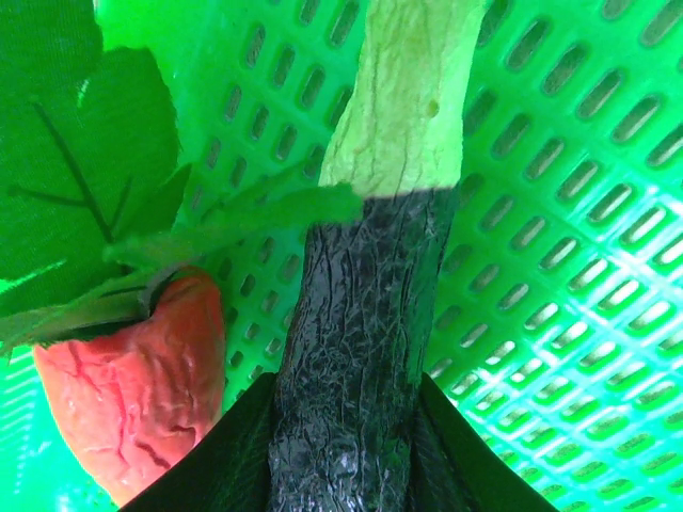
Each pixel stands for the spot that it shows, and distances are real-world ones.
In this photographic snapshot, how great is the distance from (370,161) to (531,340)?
5.2 centimetres

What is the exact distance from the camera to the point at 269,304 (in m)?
0.102

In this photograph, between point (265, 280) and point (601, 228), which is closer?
point (601, 228)

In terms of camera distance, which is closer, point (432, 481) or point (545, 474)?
point (432, 481)

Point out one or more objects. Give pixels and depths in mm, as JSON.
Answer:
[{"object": "green basket", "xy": [555, 213], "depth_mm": 73}, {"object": "eggplant", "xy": [359, 288], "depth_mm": 65}]

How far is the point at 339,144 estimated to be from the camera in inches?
2.47

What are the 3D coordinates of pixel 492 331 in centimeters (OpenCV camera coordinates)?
(3.2, 1.6, 8.6)

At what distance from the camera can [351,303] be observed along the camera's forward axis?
0.215ft

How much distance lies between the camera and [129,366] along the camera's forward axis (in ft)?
0.268

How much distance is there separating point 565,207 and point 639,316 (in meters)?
0.026

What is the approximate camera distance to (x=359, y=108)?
5.9 centimetres

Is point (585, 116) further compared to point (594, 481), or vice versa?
point (594, 481)

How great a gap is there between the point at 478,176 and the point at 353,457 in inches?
2.04

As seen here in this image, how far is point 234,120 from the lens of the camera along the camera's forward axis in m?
0.083

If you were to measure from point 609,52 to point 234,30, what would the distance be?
6.2 cm

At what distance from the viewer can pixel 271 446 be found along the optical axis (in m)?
0.076

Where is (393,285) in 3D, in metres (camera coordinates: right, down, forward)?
(0.008, 0.005, 0.065)

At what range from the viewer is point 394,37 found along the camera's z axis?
5.4 cm
